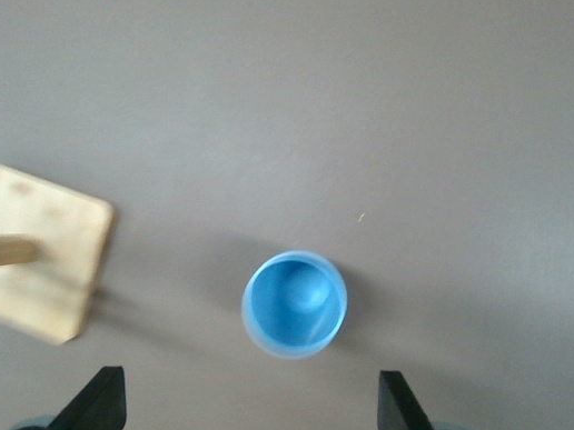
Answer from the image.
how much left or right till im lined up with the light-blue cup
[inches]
1.0 to the right

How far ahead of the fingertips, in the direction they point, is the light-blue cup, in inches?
10.6

